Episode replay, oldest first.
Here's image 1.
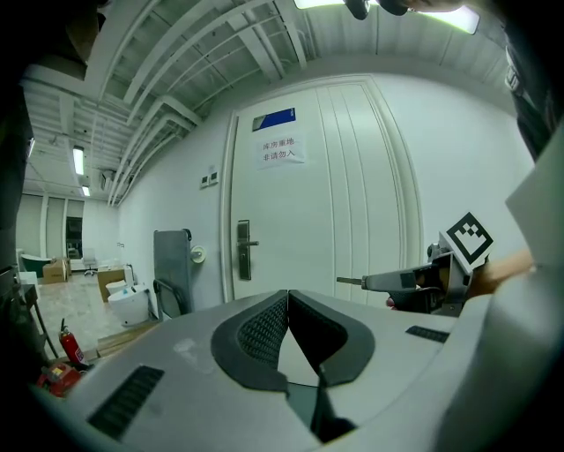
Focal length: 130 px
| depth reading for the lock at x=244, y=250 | 27.8 inches |
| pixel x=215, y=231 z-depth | 33.5 inches |
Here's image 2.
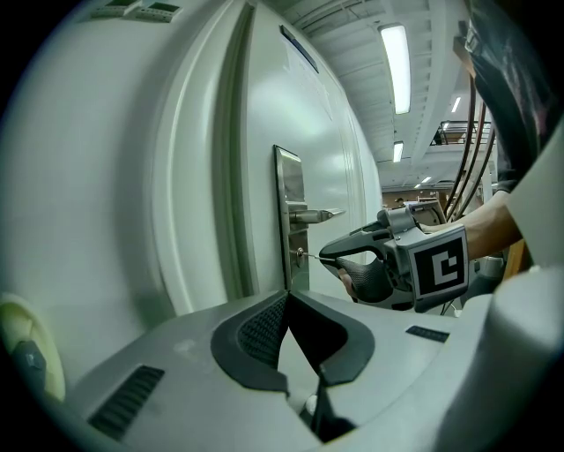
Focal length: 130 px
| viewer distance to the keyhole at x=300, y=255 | 9.5 inches |
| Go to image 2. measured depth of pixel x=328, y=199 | 15.2 inches |
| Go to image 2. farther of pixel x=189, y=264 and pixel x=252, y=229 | pixel x=252, y=229 |
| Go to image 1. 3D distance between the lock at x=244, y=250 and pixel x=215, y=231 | 12.1 inches |
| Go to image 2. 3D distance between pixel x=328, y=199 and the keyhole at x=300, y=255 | 8.7 inches |
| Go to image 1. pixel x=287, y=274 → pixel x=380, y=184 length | 24.2 inches |
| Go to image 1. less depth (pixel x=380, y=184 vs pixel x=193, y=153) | pixel x=380, y=184 |
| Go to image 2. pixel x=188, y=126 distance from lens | 4.6 inches |
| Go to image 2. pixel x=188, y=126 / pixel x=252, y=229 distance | 6.1 inches |
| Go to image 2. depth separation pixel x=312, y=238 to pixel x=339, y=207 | 6.9 inches |
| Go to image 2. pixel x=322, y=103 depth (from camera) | 16.0 inches |
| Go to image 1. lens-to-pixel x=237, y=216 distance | 29.4 inches |
